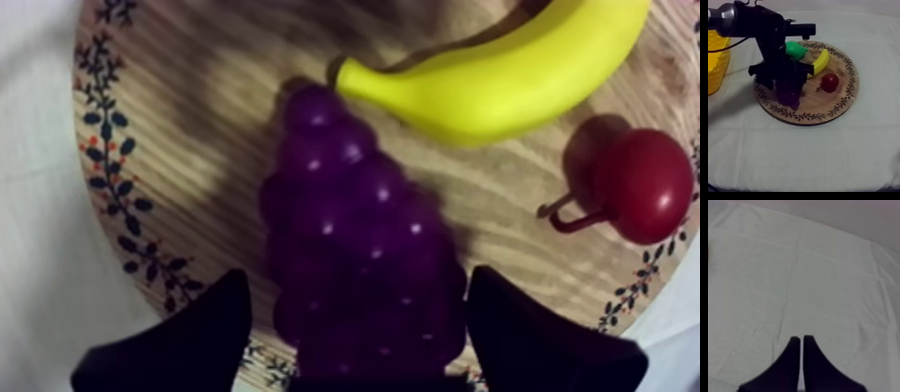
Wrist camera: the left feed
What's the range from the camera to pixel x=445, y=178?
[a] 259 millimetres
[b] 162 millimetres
[b]
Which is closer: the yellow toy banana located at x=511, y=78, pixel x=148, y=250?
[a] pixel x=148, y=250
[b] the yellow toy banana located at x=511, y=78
[b]
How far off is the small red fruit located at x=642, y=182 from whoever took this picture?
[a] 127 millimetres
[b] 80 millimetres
[a]
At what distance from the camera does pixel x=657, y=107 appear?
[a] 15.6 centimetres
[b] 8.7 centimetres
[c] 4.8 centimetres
[a]
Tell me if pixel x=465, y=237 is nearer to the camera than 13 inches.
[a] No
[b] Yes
[b]
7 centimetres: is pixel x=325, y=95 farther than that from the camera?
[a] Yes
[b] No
[a]
